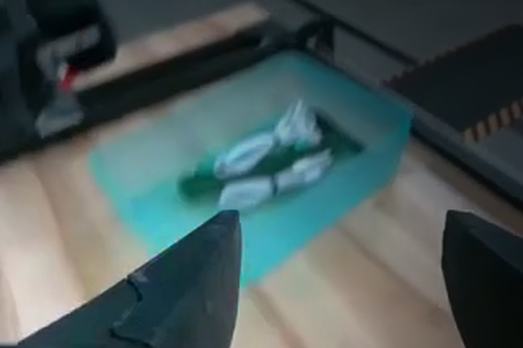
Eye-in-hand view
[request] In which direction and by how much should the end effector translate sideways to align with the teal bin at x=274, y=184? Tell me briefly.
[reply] 3.7 cm to the left, roughly.
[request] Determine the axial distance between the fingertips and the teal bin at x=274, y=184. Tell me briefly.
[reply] That'd be 36.9 cm.
